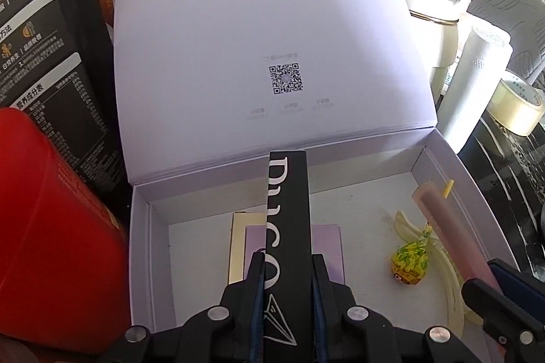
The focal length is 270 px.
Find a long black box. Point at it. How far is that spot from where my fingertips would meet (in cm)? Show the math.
Where the fingertips would meet: at (284, 262), depth ≈ 13.1 cm
Long black box: at (287, 228), depth ≈ 11.2 cm
Ahead = object depth − fingertip depth = 11.2 − 13.1 = -1.9 cm
Right of the fingertips ≈ 0.1 cm
Down from the fingertips ≈ -1.9 cm
Total distance = √(ahead² + right² + down²) = √((-1.9)² + 0.1² + (-1.9)²) = 2.7 cm
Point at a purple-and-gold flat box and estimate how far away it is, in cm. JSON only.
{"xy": [331, 246], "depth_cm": 13.6}
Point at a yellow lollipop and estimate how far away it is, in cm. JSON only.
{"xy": [410, 261], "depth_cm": 15.8}
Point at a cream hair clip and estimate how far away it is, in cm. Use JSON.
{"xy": [455, 290], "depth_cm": 15.2}
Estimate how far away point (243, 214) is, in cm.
15.9
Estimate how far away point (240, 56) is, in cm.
15.4
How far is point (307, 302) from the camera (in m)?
0.096
